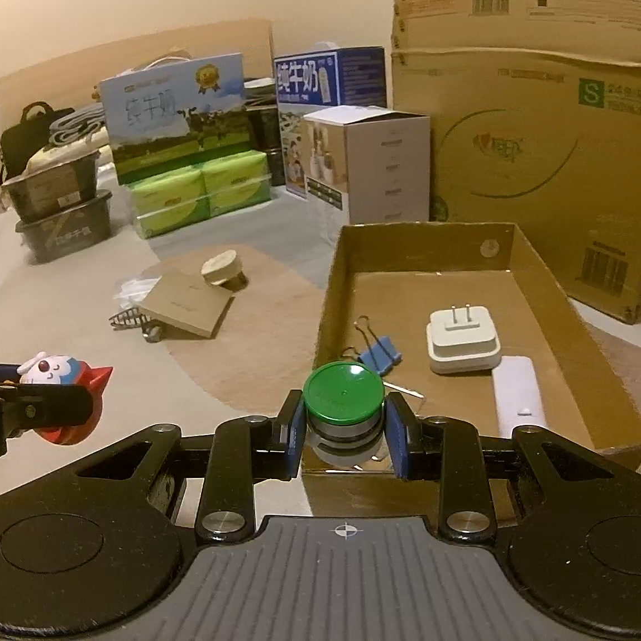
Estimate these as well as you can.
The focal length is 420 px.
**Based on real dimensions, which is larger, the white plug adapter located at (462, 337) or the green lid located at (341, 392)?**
white plug adapter

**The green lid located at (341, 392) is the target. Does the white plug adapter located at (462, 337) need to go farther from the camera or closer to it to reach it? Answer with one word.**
closer

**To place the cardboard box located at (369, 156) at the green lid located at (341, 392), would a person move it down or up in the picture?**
down

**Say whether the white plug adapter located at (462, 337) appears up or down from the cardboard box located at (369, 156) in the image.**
down

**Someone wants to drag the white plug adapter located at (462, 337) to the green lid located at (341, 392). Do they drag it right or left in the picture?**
left

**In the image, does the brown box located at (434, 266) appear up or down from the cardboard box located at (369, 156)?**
down

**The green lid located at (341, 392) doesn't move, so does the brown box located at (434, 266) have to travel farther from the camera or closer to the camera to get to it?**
closer

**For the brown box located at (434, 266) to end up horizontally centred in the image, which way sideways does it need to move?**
left

